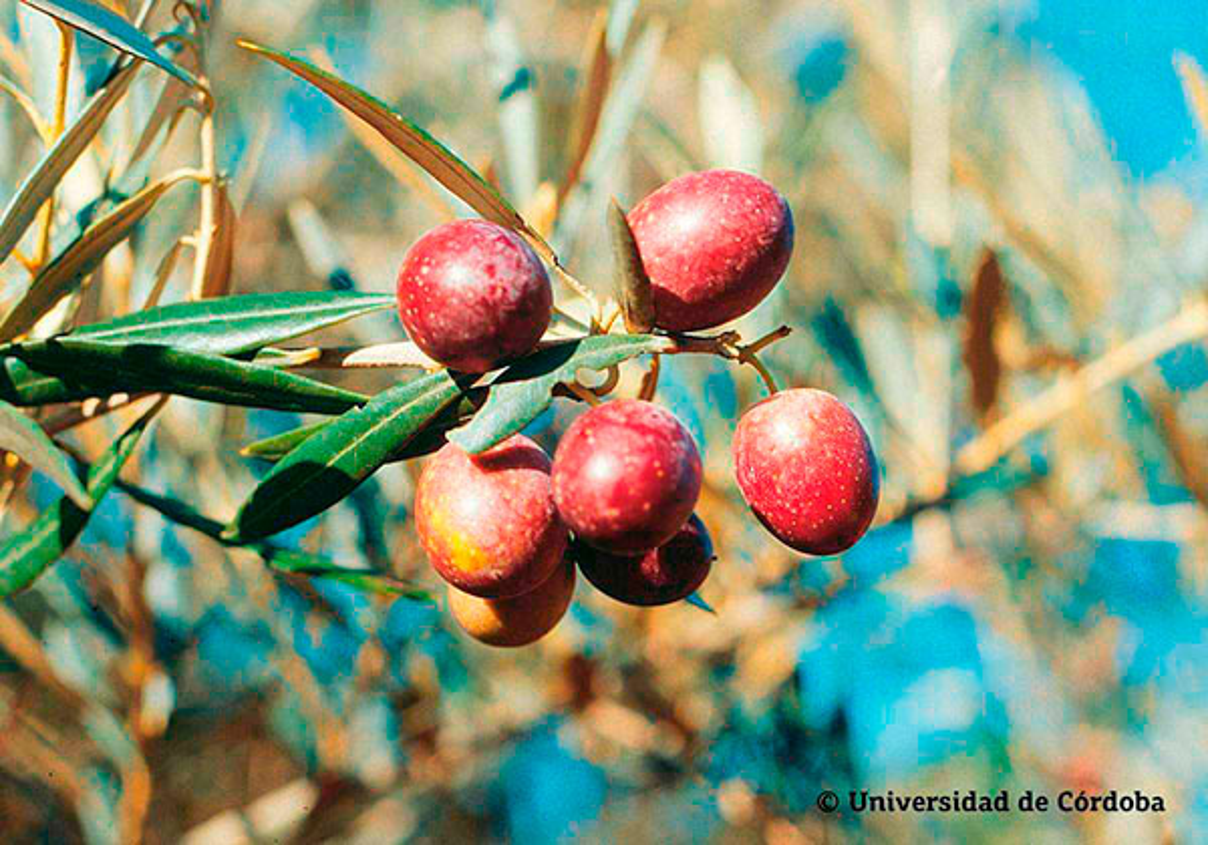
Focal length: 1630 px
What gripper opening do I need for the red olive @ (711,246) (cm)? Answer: 1.9 cm
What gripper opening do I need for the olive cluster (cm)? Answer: 6.0 cm
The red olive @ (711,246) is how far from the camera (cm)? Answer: 20.1 cm
